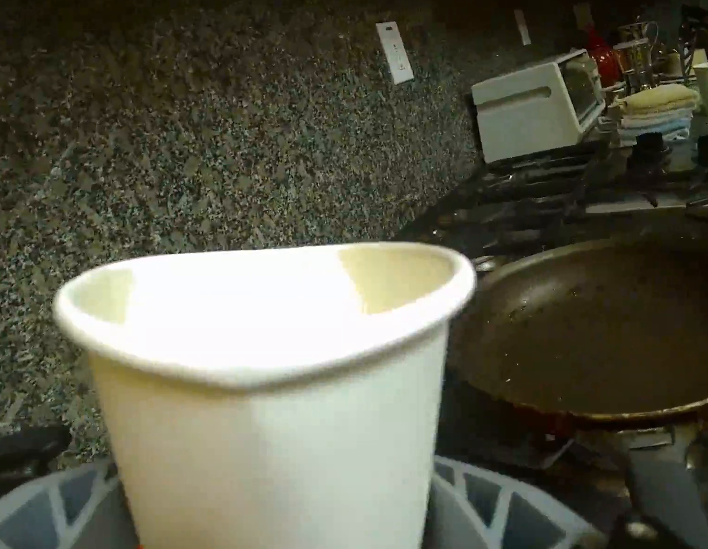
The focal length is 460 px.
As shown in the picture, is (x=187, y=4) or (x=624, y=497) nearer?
(x=624, y=497)

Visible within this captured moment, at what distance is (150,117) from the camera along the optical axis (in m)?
0.488

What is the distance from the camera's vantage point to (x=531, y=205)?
0.665 metres

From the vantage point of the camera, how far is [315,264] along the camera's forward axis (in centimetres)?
11.3

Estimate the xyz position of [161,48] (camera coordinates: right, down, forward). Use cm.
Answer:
(-21.5, -26.7, 50.1)

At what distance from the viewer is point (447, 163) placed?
1001mm

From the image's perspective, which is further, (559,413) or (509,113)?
(509,113)

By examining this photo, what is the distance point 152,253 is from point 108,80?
0.190 metres

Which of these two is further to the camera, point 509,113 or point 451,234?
point 509,113

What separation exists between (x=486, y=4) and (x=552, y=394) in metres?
1.248

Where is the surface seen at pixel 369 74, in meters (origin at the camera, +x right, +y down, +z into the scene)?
(0.032, -0.346, 0.805)

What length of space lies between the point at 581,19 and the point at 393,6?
1.434 metres

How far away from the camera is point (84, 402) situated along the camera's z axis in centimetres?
40.7

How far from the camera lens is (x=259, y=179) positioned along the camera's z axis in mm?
606

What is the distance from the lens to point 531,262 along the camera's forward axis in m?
0.386

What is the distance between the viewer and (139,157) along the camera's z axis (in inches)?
18.64

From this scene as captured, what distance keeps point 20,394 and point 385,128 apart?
70.4cm

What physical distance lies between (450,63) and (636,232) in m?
0.687

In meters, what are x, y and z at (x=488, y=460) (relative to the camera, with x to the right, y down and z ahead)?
(0.081, 0.108, 0.263)

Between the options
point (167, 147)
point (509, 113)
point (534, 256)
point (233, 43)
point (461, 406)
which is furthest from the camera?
point (509, 113)

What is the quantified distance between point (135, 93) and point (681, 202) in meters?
0.636

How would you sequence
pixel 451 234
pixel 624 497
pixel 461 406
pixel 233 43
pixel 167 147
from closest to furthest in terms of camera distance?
1. pixel 624 497
2. pixel 461 406
3. pixel 167 147
4. pixel 233 43
5. pixel 451 234

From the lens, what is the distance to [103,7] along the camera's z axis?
448 millimetres
